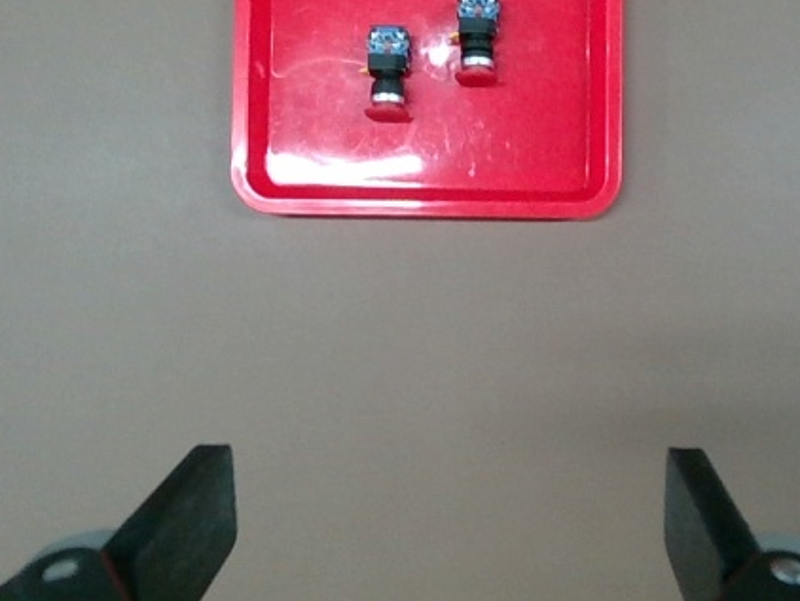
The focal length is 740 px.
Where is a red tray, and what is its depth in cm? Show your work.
Position in the image: (522, 148)
Endpoints: (235, 60), (620, 66)
Size in pixels = sqrt((620 - 235)^2 + (66 - 60)^2) = 385 px
True size: about 33.0 cm
Distance = focal length * true size / size in pixels = 740 * 33.0 / 385 = 63.4 cm
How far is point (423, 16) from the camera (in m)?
0.659
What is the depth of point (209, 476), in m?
0.138
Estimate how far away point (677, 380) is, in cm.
65.6
